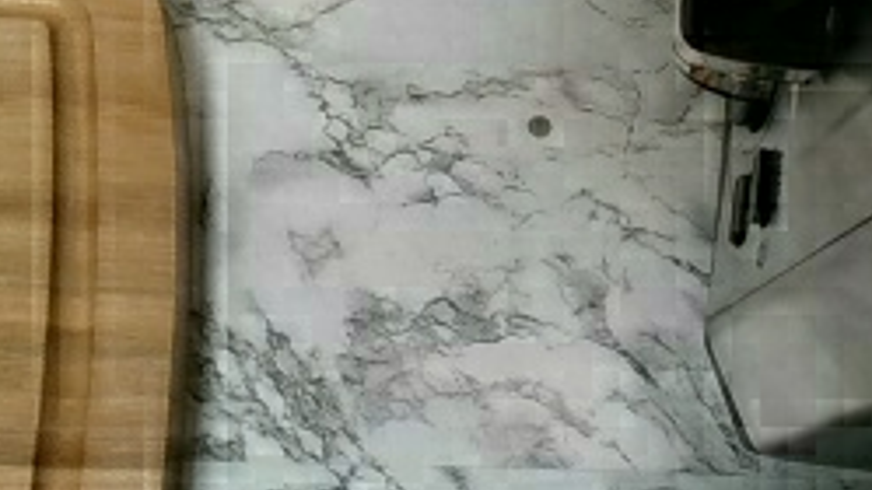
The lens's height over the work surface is 26 cm.
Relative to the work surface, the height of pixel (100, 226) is 2 cm.
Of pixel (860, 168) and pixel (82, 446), pixel (860, 168) is higher.
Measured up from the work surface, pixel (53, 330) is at 2 cm.
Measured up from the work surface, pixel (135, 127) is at 2 cm.
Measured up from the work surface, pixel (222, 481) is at 0 cm.
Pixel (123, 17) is 2 cm above the work surface.
